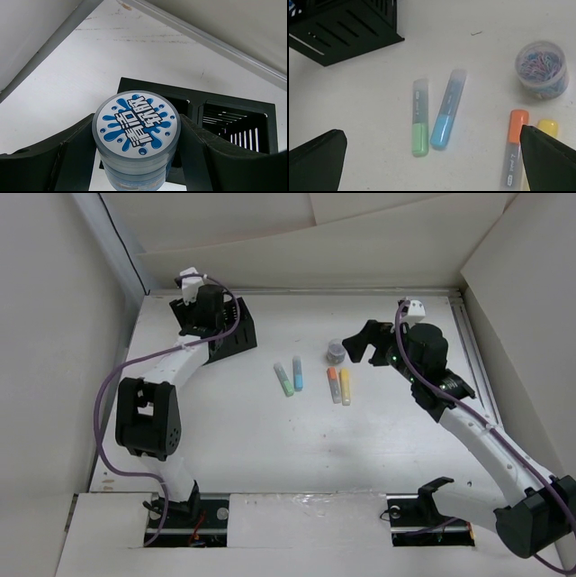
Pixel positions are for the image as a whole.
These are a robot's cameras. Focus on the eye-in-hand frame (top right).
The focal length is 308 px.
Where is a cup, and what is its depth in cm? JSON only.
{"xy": [542, 69], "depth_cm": 36.4}
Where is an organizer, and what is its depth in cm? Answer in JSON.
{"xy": [349, 11], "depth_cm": 46.8}
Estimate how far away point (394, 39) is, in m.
0.535
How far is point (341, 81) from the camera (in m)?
0.574
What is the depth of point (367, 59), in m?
0.565
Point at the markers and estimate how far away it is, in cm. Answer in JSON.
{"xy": [449, 109], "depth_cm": 44.1}
